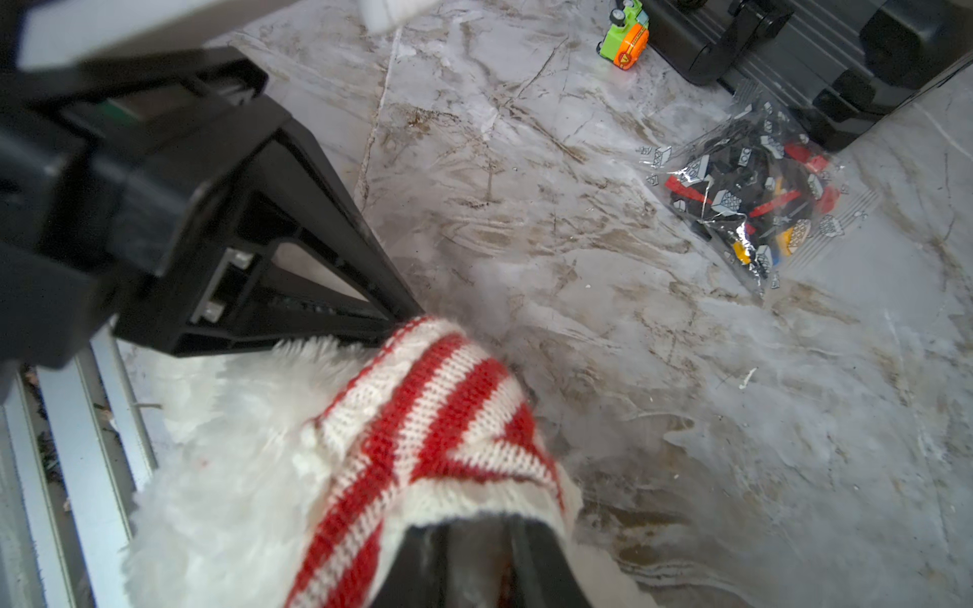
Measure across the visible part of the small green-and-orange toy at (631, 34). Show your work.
Real size ≈ 3.3 cm
Edges: (611, 26), (647, 41)
Size in pixels = √((647 - 611)² + (41 - 26)²) = 39 px
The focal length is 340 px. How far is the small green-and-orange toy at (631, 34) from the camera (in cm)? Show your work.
Distance = focal length · real size / size in pixels = 340 · 3.3 / 39 = 28.8 cm
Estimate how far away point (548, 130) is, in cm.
28.0
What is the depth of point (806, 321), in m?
0.229
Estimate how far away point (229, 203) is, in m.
0.082
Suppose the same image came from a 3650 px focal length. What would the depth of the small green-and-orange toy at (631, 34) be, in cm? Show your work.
Distance = focal length · real size / size in pixels = 3650 · 3.3 / 39 = 308.8 cm
